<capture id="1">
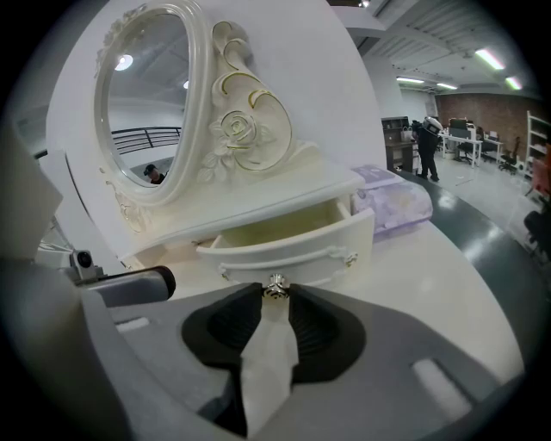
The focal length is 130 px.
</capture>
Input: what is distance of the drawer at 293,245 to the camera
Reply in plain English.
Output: Estimated at 10.5 centimetres.
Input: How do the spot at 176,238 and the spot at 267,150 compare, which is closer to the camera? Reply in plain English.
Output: The spot at 176,238 is nearer.
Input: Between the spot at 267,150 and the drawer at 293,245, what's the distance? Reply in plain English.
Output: approx 18.4 centimetres
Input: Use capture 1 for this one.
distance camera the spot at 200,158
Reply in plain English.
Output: About 22.5 centimetres.
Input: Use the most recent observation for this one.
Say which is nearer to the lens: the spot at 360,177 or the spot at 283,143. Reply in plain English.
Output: Should be the spot at 360,177.
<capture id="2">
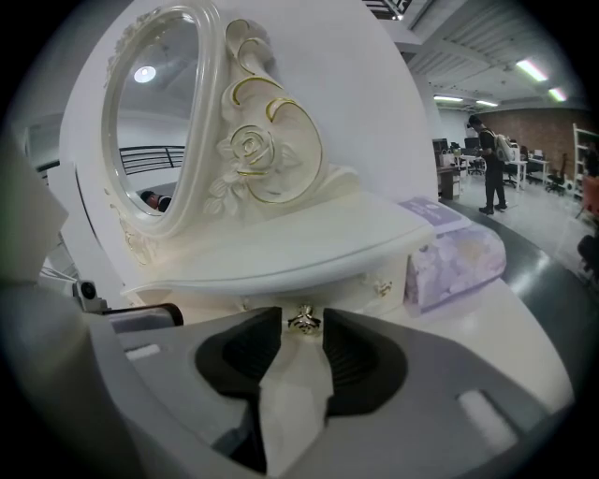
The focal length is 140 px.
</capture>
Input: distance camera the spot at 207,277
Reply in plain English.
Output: Depth: 10.5 centimetres.
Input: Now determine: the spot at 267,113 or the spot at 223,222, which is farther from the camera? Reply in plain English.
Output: The spot at 223,222 is the farther one.
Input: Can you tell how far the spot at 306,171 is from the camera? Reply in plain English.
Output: Approximately 17.1 centimetres.
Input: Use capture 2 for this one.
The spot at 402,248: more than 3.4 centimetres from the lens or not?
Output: yes
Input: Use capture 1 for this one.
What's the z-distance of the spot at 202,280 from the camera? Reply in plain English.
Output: Maybe 21.3 centimetres.
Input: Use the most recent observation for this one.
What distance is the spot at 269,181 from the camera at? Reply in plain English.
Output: Roughly 18.4 centimetres from the viewpoint.
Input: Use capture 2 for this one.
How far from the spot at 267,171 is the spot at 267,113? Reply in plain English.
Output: About 7.9 centimetres, straight-line.
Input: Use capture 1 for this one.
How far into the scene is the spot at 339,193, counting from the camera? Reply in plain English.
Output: That's 10.9 centimetres.
